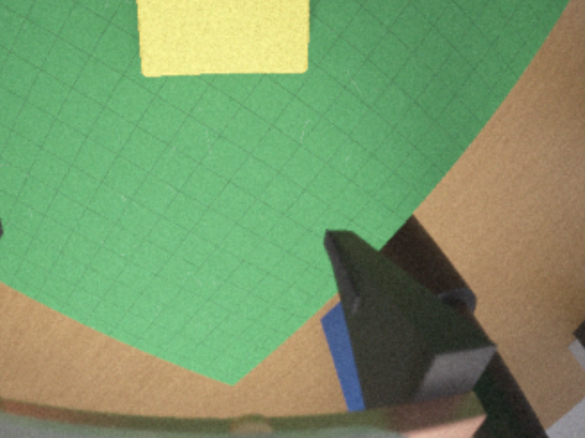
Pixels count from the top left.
1. Compute the depth of the spot at (151,390) in camera coordinates. No need to be exact.
178 cm
2. How much larger is the depth of the spot at (126,320) than that of the sponge at pixel (222,18)? No need to be exact.
15 cm
3. Okay, how far behind the spot at (362,104) does the spot at (542,79) sit? No need to be exact.
102 cm
